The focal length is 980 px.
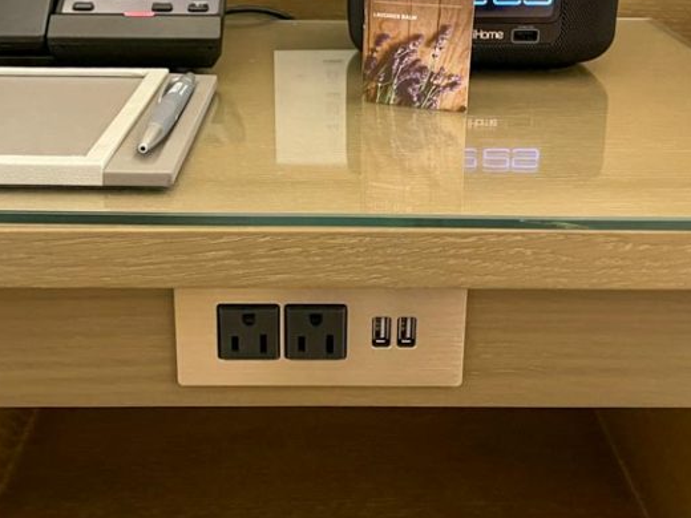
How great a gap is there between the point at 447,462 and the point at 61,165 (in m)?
0.55

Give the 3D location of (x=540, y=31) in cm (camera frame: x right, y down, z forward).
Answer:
(14, -16, 70)

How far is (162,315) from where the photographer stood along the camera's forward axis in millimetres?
512

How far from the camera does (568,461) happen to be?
0.94 metres

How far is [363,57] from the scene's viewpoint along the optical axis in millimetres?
641

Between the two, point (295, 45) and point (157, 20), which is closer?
point (157, 20)

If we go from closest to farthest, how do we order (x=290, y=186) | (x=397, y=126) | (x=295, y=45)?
(x=290, y=186) < (x=397, y=126) < (x=295, y=45)

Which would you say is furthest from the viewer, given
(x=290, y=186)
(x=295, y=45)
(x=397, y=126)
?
(x=295, y=45)

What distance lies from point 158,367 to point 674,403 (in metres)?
0.28

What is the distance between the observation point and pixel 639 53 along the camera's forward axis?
0.79 meters

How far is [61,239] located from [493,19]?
0.37 meters

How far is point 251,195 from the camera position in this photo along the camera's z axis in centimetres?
49

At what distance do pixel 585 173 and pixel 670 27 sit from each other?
47cm

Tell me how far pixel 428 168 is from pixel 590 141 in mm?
112

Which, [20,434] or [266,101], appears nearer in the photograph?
[266,101]

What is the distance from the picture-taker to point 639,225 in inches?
18.8

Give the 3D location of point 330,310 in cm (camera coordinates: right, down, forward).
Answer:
(-1, 3, 51)

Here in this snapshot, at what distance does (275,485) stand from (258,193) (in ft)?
1.47

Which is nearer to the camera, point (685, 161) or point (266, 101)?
point (685, 161)

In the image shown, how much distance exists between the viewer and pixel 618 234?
48 cm

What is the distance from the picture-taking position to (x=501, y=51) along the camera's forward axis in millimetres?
701

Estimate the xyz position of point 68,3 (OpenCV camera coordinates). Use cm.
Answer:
(-20, -18, 69)

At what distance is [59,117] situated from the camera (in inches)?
21.8
